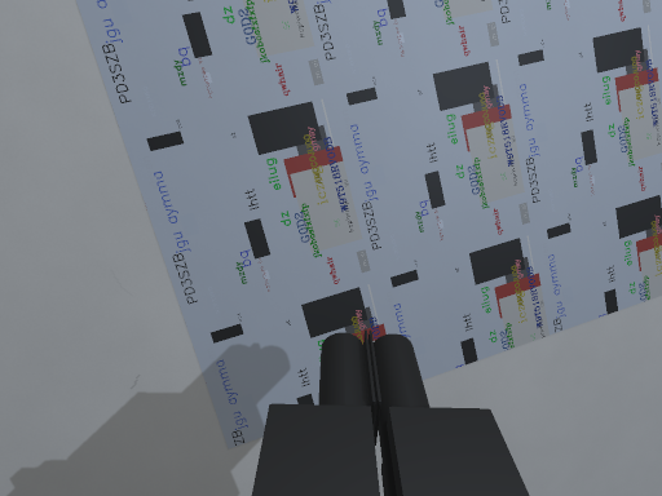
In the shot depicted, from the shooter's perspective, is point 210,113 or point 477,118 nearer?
point 210,113

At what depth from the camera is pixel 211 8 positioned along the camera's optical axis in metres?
0.147

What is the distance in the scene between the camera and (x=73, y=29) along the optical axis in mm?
140

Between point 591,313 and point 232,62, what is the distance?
0.710ft

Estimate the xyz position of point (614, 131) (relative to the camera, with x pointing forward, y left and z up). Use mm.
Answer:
(187, -144, 59)

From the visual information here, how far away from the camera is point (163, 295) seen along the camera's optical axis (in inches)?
6.16

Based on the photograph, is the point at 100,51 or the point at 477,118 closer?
the point at 100,51

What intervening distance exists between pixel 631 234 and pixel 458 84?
0.125 meters

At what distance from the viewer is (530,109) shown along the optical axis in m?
0.177

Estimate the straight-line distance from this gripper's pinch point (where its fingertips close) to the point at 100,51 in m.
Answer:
0.150

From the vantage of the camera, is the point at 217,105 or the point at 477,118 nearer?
the point at 217,105

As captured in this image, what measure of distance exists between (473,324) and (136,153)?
0.173 metres

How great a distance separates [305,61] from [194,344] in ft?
0.430

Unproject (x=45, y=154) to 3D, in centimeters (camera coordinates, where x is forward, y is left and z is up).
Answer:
(14.3, 11.1, 3.6)

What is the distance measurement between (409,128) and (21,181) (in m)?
0.160

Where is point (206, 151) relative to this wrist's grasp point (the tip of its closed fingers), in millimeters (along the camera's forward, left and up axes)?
(35, 63, 73)

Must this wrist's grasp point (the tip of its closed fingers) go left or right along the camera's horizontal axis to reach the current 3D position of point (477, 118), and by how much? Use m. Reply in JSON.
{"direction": "right", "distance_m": 0.058}

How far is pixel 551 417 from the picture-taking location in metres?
0.200

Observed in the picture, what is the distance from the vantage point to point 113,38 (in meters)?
0.142

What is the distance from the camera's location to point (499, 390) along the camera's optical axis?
0.630 ft

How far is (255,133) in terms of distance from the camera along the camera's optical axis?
0.156 metres

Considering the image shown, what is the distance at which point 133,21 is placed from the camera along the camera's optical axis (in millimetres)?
143

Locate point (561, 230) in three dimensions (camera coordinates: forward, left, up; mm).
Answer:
(188, -118, 9)

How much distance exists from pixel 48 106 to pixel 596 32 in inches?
9.69
